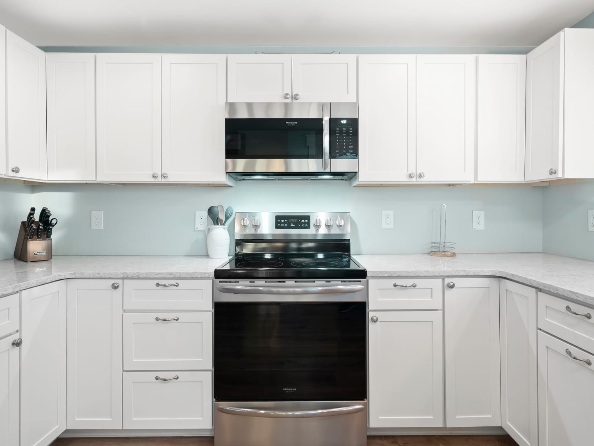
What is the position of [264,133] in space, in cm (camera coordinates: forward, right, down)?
(212, -20, -54)

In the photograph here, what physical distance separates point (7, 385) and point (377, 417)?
1739 mm

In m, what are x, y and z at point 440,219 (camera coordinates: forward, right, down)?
(2.49, 1.03, -0.03)

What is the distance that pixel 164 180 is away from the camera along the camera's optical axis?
7.14ft

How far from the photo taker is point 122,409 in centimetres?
186

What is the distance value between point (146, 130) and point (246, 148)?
2.09 ft

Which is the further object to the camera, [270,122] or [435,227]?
[435,227]

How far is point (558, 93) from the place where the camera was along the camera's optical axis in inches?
74.0

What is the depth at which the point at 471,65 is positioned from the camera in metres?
2.16

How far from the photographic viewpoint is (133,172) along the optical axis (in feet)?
7.14

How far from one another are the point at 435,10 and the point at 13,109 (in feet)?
7.91

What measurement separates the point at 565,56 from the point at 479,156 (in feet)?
2.13

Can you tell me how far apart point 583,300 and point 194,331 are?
1721 millimetres

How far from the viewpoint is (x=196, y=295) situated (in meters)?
1.86

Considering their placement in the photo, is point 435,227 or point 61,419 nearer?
point 61,419

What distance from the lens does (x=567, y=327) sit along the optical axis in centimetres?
139

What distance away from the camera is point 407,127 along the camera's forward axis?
2.17m

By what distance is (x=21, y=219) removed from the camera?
238cm

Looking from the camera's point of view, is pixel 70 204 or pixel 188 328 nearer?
pixel 188 328

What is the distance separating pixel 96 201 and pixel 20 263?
23.3 inches

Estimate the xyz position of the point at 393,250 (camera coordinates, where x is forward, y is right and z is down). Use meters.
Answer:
(2.49, 0.69, 0.20)
